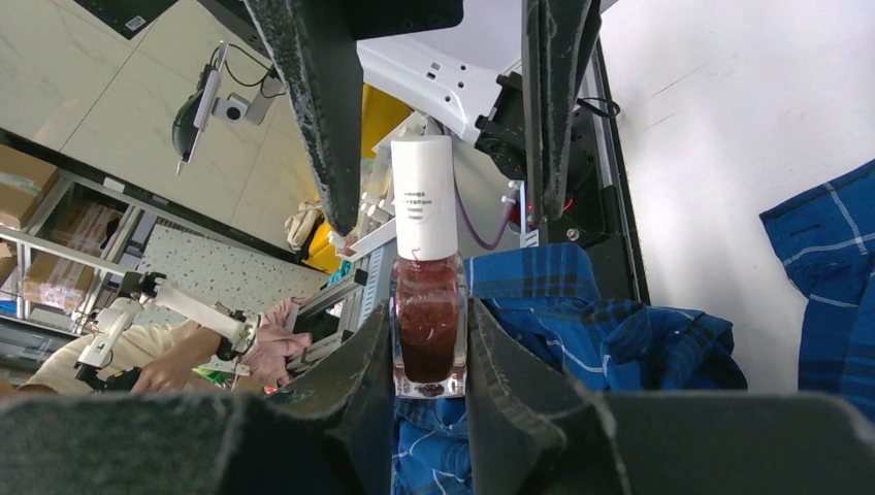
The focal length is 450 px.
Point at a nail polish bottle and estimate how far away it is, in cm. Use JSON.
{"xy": [429, 283], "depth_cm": 11.3}
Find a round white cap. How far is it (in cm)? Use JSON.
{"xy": [420, 152], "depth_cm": 10.8}
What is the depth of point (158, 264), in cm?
227.1
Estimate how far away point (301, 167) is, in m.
2.882
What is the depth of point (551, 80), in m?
0.103
